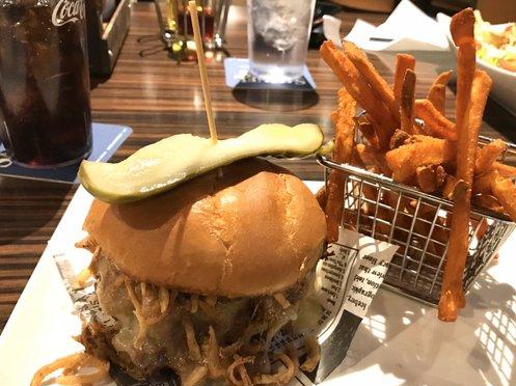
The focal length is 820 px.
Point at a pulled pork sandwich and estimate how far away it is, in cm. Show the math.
Pixel: (208, 277)
Edge pixels: (81, 341), (324, 221)
Size in pixels = sqrt((324 - 81)^2 + (341 - 221)^2) = 271 px
Real size: about 12.5 cm
Distance = focal length * real size / size in pixels = 820 * 12.5 / 271 = 37.8 cm
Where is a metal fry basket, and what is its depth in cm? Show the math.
Pixel: (424, 224)
Edge pixels: (343, 220), (511, 228)
Size in pixels = sqrt((511 - 343)^2 + (228 - 220)^2) = 168 px
Real size: about 9.3 cm
Distance = focal length * real size / size in pixels = 820 * 9.3 / 168 = 45.4 cm
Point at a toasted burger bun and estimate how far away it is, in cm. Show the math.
Pixel: (217, 231)
Edge pixels: (94, 240), (325, 225)
Size in pixels = sqrt((325 - 94)^2 + (240 - 225)^2) = 231 px
Real size: about 10.5 cm
Distance = focal length * real size / size in pixels = 820 * 10.5 / 231 = 37.3 cm
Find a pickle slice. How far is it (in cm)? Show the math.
Pixel: (191, 161)
Edge pixels: (83, 184), (320, 130)
Size in pixels = sqrt((320 - 83)^2 + (184 - 130)^2) = 243 px
Real size: about 11.2 cm
Distance = focal length * real size / size in pixels = 820 * 11.2 / 243 = 37.8 cm
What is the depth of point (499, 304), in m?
0.46
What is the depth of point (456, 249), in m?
0.41
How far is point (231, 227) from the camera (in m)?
0.37
